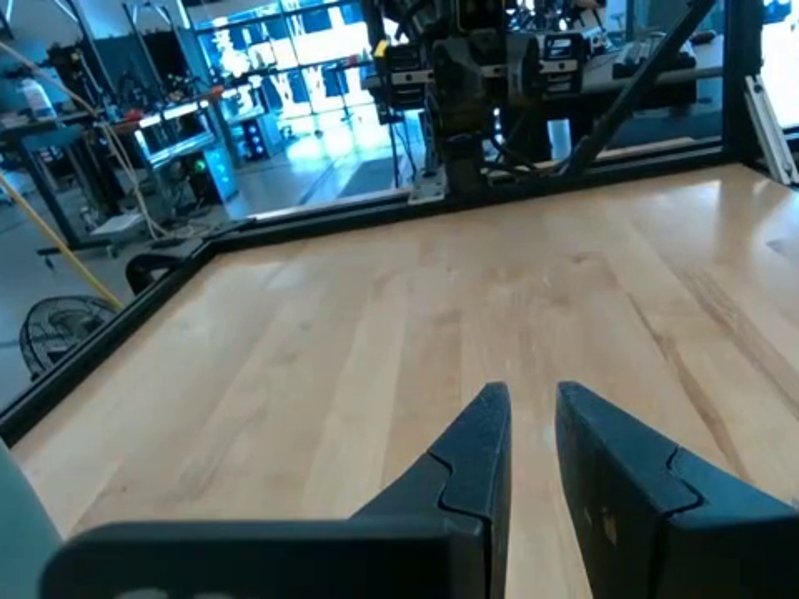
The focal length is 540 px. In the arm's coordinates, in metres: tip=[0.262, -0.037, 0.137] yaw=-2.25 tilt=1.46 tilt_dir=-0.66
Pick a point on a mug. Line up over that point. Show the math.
Mug: at (0, 539)
Going straight down, the gripper lands: below the picture
Gap right in the picture: about -0.221 m
Gap up in the picture: about 0.063 m
Picture right, in the arm's axes = (cos(yaw), sin(yaw)) = (cos(-2.25), sin(-2.25)) = (-0.628, -0.778)
Picture up, in the arm's axes = (-sin(yaw), cos(yaw)) = (0.778, -0.628)
Move = gap right * picture right + gap up * picture up = -0.221 * (-0.628, -0.778) + 0.063 * (0.778, -0.628) = (0.188, 0.132) m
New position = tip + move = (0.262, -0.037) + (0.188, 0.132) = (0.450, 0.095) m
Distance to move = sqrt(0.188^2 + 0.132^2) = 0.230 m
Lined up before moving (within 0.02 m)? 0.230 >= 0.02, so no
